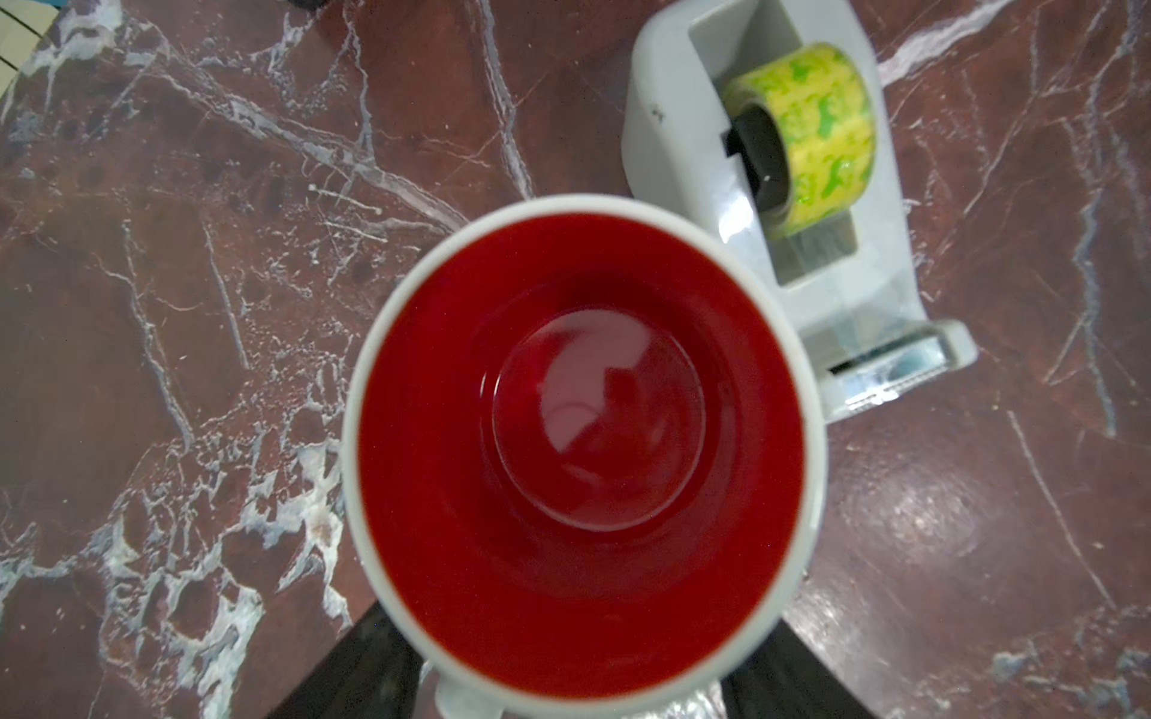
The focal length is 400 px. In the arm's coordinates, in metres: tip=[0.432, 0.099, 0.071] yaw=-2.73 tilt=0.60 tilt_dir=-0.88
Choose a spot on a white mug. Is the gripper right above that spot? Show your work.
White mug: at (579, 435)
Where the gripper would land: (595, 519)
Error right in the picture ≈ -0.004 m
Error up in the picture ≈ 0.029 m
Picture right, in the arm's axes = (cos(yaw), sin(yaw)) = (cos(-2.73), sin(-2.73)) = (-0.916, -0.400)
Picture up, in the arm's axes = (-sin(yaw), cos(yaw)) = (0.400, -0.916)
Move = error right × picture right + error up × picture up = -0.004 × (-0.916, -0.400) + 0.029 × (0.400, -0.916) = (0.015, -0.025) m
Goal = tip + move = (0.432, 0.099) + (0.015, -0.025) = (0.447, 0.074) m
Distance to move = √(0.015² + (-0.025)²) = 0.029 m
Lined up (within 0.02 m)? 0.029 ≥ 0.02, so no
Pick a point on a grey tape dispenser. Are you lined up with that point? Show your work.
Grey tape dispenser: at (672, 124)
Where the gripper would land: (595, 519)
Error right in the picture ≈ 0.026 m
Error up in the picture ≈ 0.105 m
Picture right, in the arm's axes = (cos(yaw), sin(yaw)) = (cos(-2.73), sin(-2.73)) = (-0.916, -0.400)
Picture up, in the arm's axes = (-sin(yaw), cos(yaw)) = (0.400, -0.916)
Move = error right × picture right + error up × picture up = 0.026 × (-0.916, -0.400) + 0.105 × (0.400, -0.916) = (0.018, -0.107) m
Goal = tip + move = (0.432, 0.099) + (0.018, -0.107) = (0.450, -0.008) m
Distance to move = √(0.018² + (-0.107)²) = 0.109 m
Lined up (within 0.02 m)? 0.109 ≥ 0.02, so no
